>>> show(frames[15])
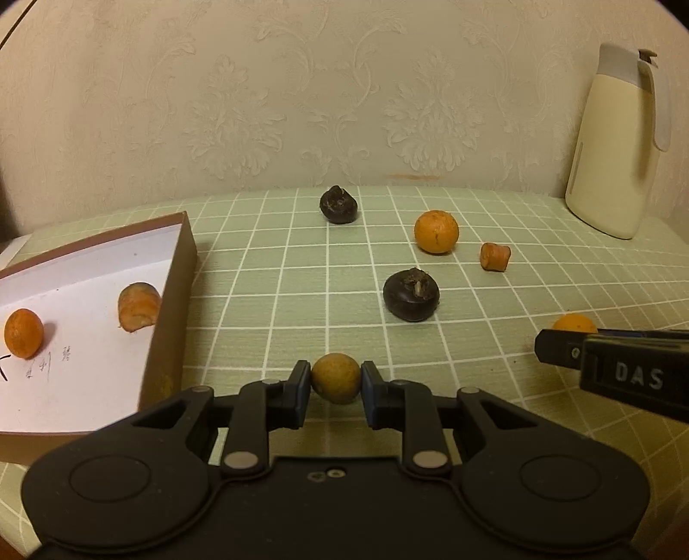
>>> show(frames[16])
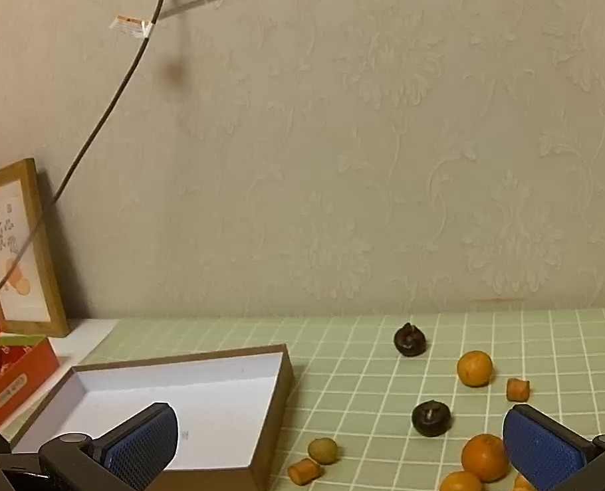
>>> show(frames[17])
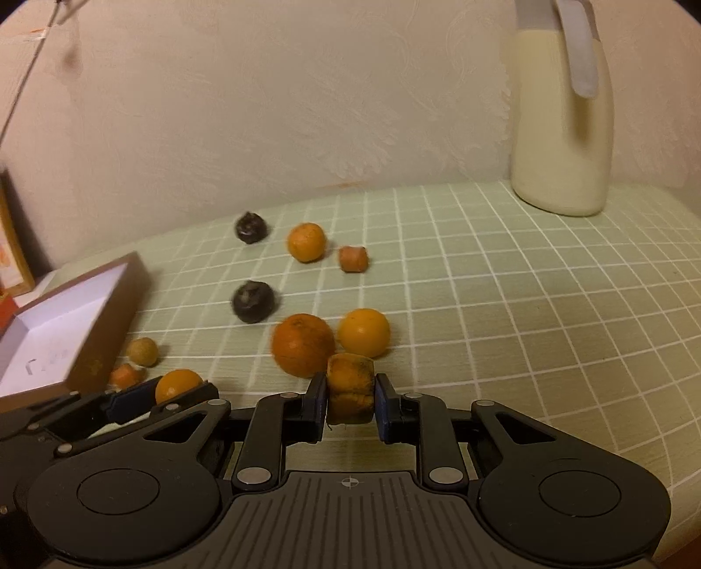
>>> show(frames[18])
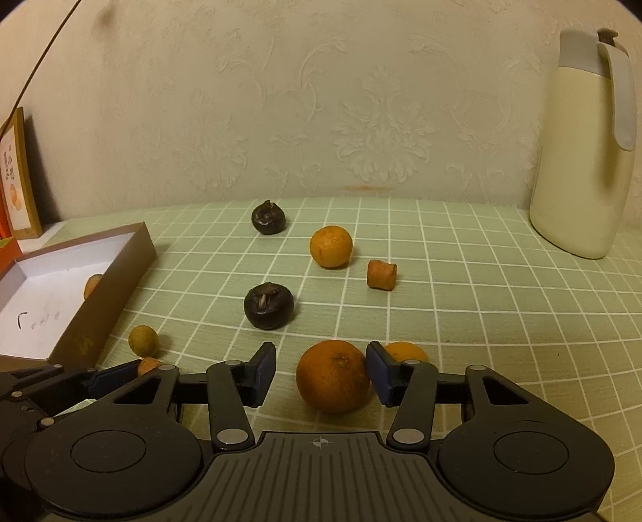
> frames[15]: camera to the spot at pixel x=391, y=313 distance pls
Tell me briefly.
I'd estimate 8.6 inches.
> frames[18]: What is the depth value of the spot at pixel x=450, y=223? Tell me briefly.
13.1 inches, roughly.
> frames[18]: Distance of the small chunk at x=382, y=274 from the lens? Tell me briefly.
Roughly 9.4 inches.
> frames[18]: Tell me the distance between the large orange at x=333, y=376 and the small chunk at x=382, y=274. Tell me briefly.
Just about 4.5 inches.
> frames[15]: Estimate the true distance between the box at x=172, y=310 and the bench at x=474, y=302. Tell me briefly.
Straight line: 8.3 inches.
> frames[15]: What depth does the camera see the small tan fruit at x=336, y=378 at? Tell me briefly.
Estimated at 5.5 inches.
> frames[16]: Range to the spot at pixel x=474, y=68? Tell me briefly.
Somewhere near 21.9 inches.
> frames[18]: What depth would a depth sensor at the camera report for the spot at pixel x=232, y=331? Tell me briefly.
Approximately 8.9 inches.
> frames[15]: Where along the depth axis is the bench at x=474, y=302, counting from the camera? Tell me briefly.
Around 8.9 inches.
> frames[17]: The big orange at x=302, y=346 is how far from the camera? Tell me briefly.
Estimated at 7.8 inches.
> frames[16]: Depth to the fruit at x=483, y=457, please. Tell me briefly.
It's about 14.4 inches away.
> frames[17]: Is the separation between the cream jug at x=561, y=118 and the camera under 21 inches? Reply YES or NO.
YES.
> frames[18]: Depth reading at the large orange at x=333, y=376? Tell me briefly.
5.8 inches.
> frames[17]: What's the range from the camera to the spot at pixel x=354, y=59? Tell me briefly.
About 13.3 inches.
